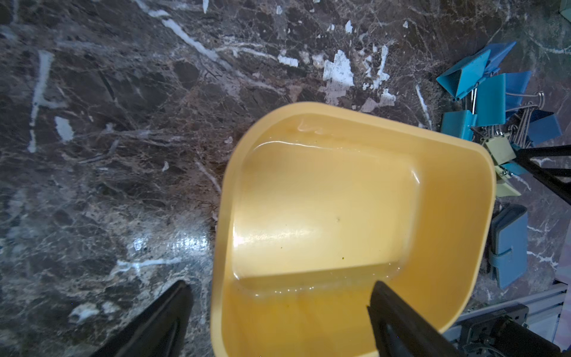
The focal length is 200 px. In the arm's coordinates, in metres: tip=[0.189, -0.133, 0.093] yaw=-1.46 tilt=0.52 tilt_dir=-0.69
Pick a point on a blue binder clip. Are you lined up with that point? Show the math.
Blue binder clip: at (462, 77)
Spot straight below the gripper: (245, 231)
Error right in the image ≈ 0.225 m
Error up in the image ≈ 0.135 m
Image right, in the arm's axes = (cos(yaw), sin(yaw)) = (cos(-1.46), sin(-1.46)) = (0.111, -0.994)
Image up, in the arm's axes = (-sin(yaw), cos(yaw)) = (0.994, 0.111)
Move = error right × image right + error up × image up = 0.225 × (0.111, -0.994) + 0.135 × (0.994, 0.111) = (0.159, -0.209) m
Target = tip + move = (0.189, -0.133) + (0.159, -0.209) = (0.348, -0.342) m
Distance to move = √(0.159² + (-0.209)²) = 0.263 m
Lined up (within 0.02 m)? 0.263 ≥ 0.02, so no
